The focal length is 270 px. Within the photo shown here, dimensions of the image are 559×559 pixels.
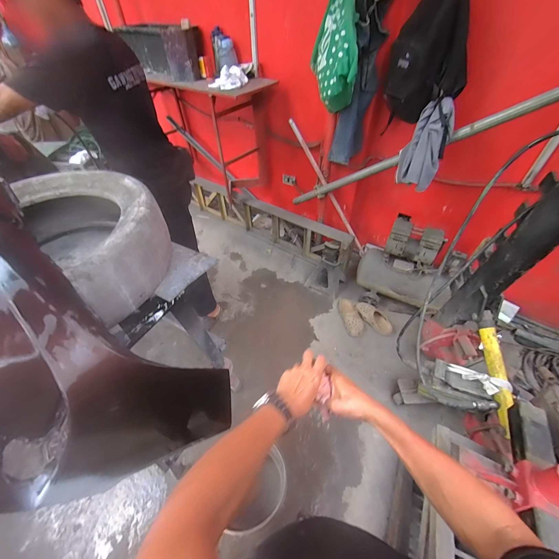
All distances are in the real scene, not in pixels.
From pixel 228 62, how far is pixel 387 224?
1.435 m

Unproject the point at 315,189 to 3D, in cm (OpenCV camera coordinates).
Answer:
(22.2, -55.6, 168.1)

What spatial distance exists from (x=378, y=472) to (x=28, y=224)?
5.243 ft

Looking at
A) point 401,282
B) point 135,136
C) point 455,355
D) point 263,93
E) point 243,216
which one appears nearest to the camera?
point 135,136

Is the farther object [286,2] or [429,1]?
[286,2]

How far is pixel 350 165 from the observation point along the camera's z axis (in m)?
1.569

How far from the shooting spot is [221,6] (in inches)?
60.43

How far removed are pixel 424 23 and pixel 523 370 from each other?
1717 mm

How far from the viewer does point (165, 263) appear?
2.463 ft

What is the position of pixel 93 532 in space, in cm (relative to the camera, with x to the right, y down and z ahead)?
(-74.3, 100.8, 108.7)

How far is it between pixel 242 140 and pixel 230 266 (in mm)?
964

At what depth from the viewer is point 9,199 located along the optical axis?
61.2 centimetres

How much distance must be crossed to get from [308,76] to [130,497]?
225.1 centimetres

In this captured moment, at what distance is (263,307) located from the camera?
5.931ft

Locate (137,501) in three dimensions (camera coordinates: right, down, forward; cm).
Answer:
(-59.6, 93.5, 114.7)

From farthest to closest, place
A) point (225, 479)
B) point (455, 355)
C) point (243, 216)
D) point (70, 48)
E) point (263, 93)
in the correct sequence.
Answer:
point (243, 216)
point (263, 93)
point (455, 355)
point (70, 48)
point (225, 479)

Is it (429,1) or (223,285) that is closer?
(429,1)

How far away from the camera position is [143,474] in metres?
1.199

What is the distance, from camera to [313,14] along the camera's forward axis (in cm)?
134.5

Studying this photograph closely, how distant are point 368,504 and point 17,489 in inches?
45.72

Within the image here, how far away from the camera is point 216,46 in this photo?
1.636m

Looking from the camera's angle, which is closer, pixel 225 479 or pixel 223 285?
pixel 225 479

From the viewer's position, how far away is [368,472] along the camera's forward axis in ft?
3.852
